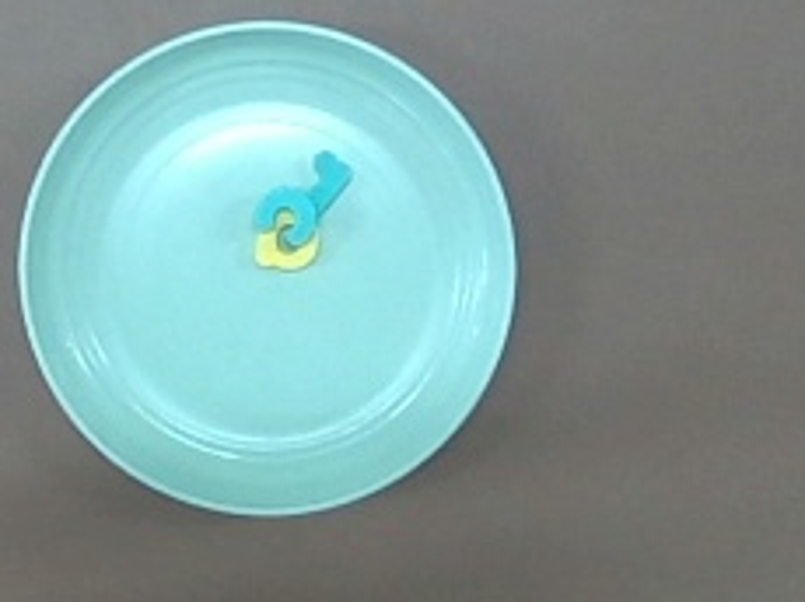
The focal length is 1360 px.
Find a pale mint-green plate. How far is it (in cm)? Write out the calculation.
Pixel: (246, 390)
Endpoints: (22, 267), (512, 267)
Size in pixels = 512 - 22 = 490 px
True size ≈ 19.5 cm
Depth = focal length × true size / size in pixels = 1360 × 19.5 / 490 = 54.1 cm
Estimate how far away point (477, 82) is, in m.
0.554
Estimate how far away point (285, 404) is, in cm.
56.4
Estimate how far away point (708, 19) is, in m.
0.551
